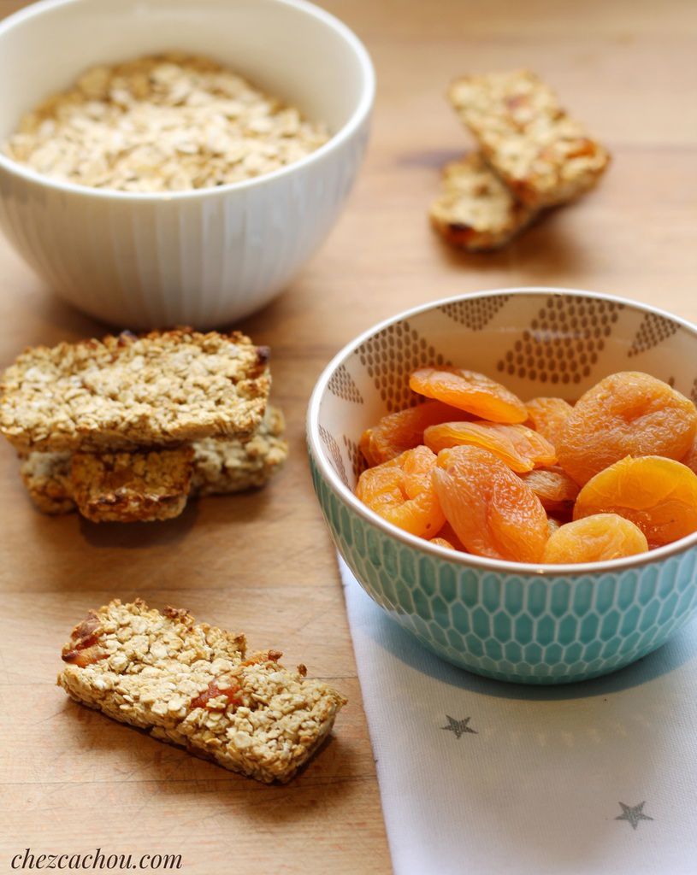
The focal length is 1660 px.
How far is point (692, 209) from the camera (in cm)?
70.0
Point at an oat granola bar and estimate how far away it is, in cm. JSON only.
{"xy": [197, 689], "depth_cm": 48.0}
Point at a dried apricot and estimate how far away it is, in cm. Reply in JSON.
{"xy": [493, 440], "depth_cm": 49.6}
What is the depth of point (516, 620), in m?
0.450
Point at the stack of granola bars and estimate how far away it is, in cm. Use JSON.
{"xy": [512, 159], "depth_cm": 67.5}
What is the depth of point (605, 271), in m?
0.668
